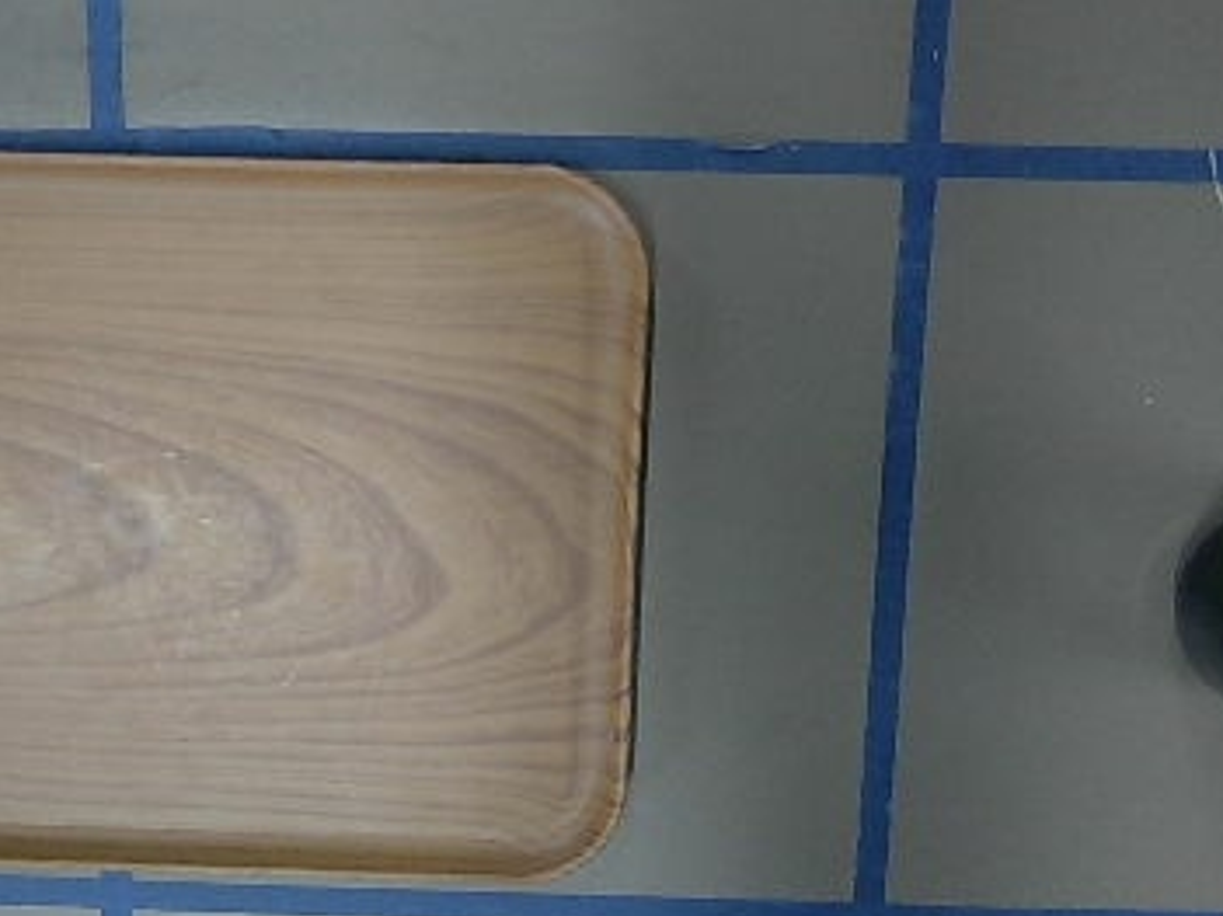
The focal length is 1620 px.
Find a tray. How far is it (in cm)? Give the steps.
Position in the image: (109, 506)
Endpoints: (116, 861), (136, 161)
Apparent size = √((136 - 116)² + (861 - 161)²) = 700 px
Physical size ≈ 22.4 cm
Depth = focal length × physical size / apparent size = 1620 × 22.4 / 700 = 51.8 cm
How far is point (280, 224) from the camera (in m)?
0.489
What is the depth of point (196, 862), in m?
0.523
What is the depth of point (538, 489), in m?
0.499
